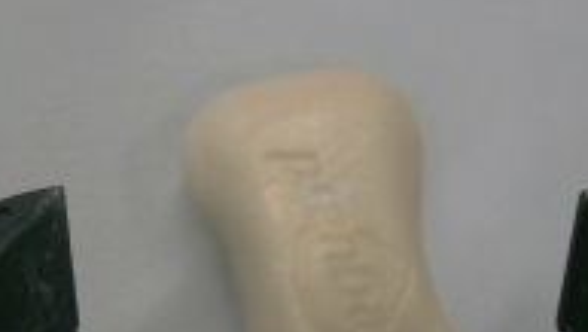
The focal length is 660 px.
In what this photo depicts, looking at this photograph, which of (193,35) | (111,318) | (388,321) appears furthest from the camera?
(193,35)

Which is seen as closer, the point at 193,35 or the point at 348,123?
the point at 348,123

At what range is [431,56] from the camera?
171 mm

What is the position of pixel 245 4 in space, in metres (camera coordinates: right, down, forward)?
(-0.012, -0.039, 0.169)

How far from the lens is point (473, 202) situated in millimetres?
162

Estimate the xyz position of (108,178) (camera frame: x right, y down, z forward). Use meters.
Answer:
(-0.043, 0.003, 0.153)

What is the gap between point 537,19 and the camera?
17.7 centimetres

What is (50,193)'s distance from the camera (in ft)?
0.321

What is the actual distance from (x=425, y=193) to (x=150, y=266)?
67 mm

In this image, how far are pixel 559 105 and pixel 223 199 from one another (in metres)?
0.093

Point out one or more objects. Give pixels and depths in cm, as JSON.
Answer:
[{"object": "cream soap bar", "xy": [333, 303], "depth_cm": 12.0}]

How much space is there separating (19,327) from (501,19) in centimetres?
14.0

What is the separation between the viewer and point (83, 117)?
6.16 inches

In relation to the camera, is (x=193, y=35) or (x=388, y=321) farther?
(x=193, y=35)

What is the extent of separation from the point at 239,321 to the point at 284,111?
50mm

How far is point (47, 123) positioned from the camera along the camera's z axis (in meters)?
0.155

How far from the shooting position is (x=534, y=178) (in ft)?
0.542

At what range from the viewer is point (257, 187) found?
12.6cm
